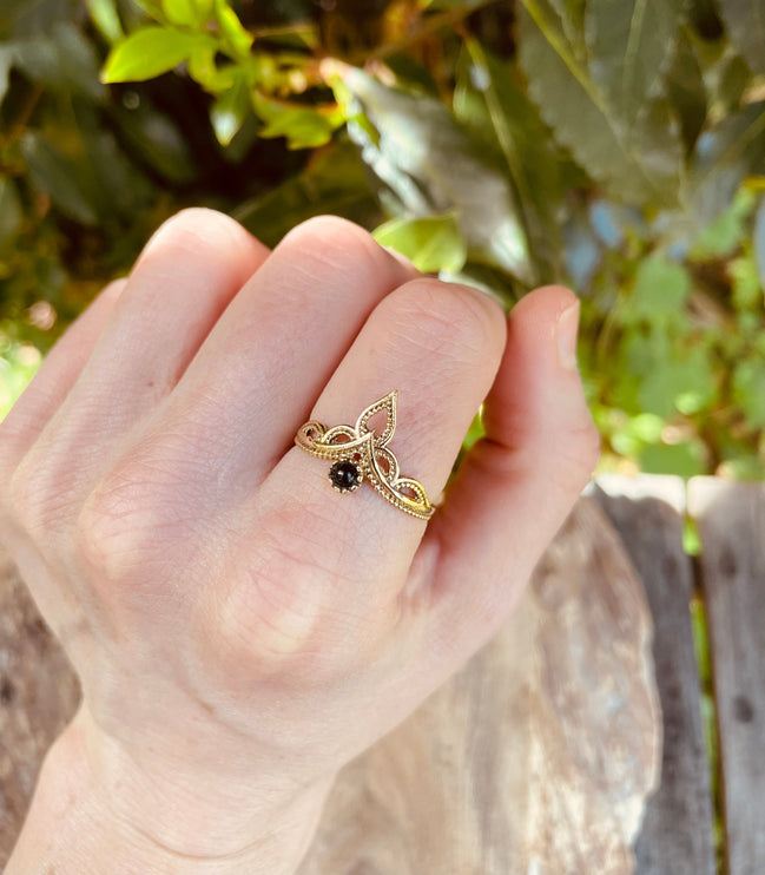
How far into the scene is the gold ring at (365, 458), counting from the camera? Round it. about 15 centimeters
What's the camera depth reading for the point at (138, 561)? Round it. about 16 centimeters
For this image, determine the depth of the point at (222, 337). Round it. about 17 centimeters
